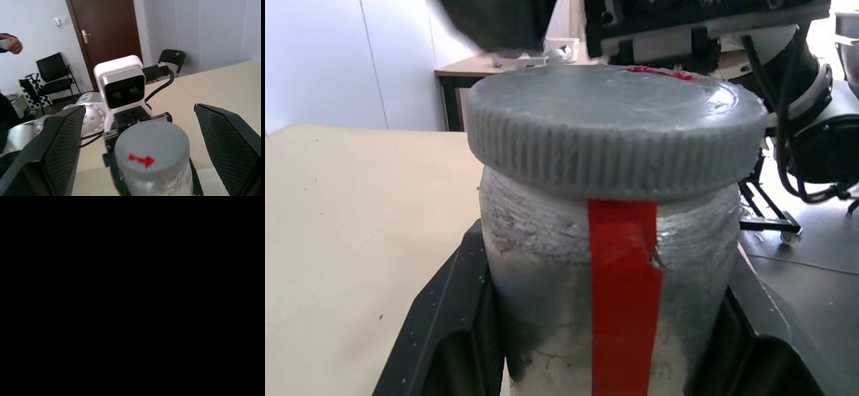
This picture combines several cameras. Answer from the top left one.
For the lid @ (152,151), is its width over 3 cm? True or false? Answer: True.
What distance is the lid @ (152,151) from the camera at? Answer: 9.3 cm.
